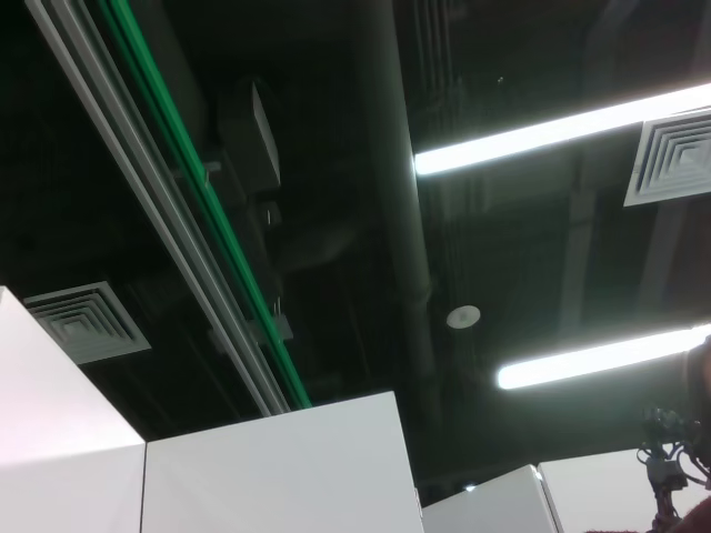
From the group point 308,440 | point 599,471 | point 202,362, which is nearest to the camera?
point 308,440

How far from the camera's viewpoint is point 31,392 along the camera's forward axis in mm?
776

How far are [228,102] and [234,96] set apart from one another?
34 millimetres

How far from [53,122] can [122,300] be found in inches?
34.18

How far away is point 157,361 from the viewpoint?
3.17 m

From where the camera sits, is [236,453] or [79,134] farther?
[79,134]

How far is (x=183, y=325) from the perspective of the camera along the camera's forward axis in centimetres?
300.0

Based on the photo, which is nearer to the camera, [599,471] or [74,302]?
[599,471]

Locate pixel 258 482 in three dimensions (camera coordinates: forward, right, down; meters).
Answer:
(0.971, -0.128, 0.305)

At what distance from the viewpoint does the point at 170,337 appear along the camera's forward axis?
3.05 metres

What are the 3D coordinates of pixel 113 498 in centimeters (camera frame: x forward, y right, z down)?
(89.5, -30.7, 30.0)

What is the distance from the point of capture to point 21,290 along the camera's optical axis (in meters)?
2.73

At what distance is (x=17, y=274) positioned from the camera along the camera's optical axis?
267.1 cm

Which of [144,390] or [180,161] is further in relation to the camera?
[144,390]

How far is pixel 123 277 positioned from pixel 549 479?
1.91 meters

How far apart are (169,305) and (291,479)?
205.2 cm

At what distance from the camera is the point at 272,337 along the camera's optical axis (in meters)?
3.16

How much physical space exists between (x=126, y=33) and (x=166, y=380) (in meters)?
1.79

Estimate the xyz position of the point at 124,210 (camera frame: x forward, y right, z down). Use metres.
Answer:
(2.495, -0.818, -0.217)

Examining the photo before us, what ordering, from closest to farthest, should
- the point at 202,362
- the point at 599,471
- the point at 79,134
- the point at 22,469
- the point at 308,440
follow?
1. the point at 22,469
2. the point at 308,440
3. the point at 599,471
4. the point at 79,134
5. the point at 202,362

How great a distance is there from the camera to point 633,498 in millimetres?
1356

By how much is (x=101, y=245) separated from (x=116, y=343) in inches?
23.72

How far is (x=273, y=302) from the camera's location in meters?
3.15
